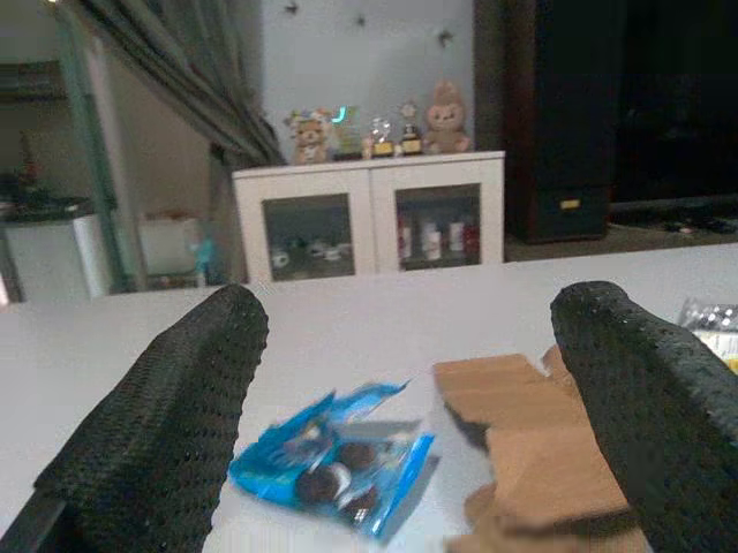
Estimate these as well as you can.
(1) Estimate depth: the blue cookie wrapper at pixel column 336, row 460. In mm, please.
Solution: 314
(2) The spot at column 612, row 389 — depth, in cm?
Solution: 8.0
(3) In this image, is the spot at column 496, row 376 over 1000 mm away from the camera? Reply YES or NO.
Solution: NO
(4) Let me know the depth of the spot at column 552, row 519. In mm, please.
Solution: 236
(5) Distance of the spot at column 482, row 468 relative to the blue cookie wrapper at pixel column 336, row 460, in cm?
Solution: 10.0
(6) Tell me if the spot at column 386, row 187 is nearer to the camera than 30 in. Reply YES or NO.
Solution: NO
